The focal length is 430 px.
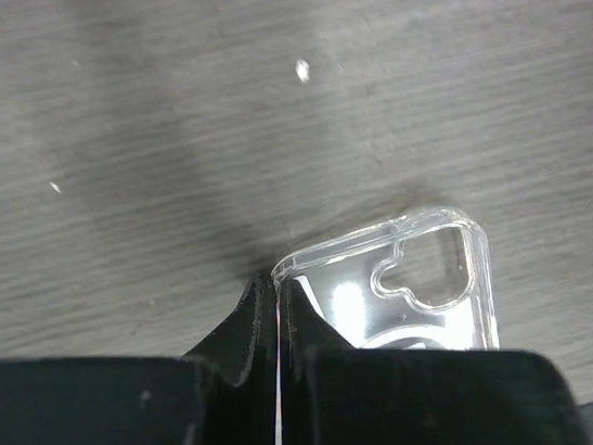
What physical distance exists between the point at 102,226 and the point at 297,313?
0.07 meters

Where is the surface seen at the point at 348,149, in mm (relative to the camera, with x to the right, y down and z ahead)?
(16, -23, 136)

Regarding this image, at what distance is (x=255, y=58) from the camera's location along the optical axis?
0.392 ft

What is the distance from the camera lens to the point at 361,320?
0.17 meters

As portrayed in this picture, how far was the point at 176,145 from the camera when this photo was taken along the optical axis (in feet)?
0.41

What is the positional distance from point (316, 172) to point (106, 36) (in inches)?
2.75

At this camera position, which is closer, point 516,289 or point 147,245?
point 147,245

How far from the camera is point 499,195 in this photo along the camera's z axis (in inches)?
6.09

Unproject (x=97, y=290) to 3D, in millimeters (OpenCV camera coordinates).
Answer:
(-67, 23, 140)

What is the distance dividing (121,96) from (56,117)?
0.02 m

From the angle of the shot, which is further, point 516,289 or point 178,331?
point 516,289

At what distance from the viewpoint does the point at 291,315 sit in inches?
4.09

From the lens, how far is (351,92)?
0.423ft

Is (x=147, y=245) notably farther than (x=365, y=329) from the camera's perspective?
No

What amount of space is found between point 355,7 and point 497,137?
6.5 cm

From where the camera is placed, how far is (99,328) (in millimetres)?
147

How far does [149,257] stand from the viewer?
13.9 centimetres
